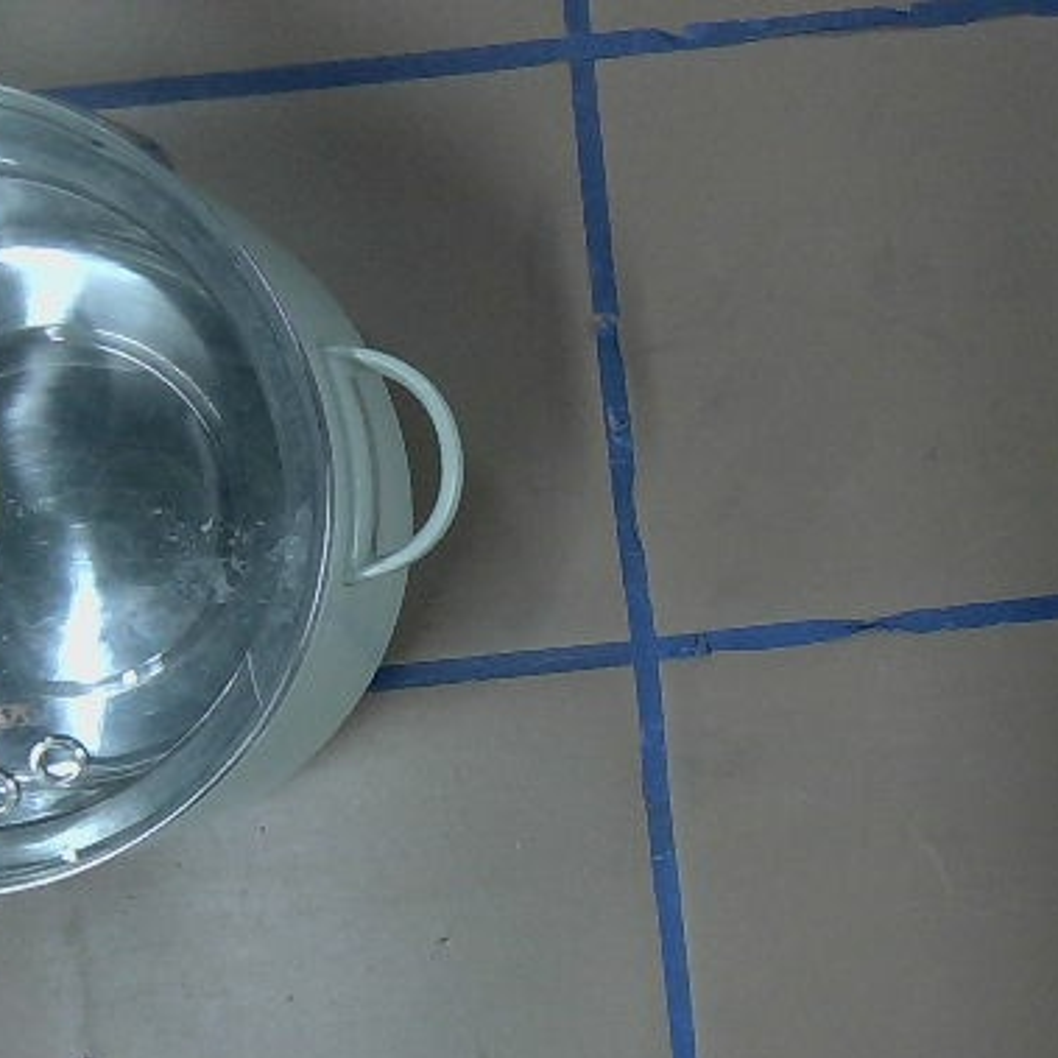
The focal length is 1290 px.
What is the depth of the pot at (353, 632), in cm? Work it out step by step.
Physical size ≈ 21.5 cm
Edge pixels: (121, 129), (121, 852)
Apparent size = 852 − 129 = 723 px
Distance = focal length × physical size / apparent size = 1290 × 21.5 / 723 = 38.4 cm
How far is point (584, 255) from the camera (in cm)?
51.0
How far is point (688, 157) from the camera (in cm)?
50.8
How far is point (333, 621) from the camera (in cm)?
39.8
